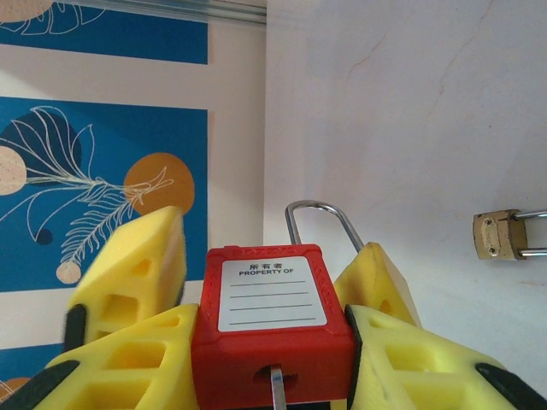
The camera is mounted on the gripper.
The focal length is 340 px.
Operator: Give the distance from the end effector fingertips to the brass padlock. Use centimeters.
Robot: 17.2 cm, roughly.
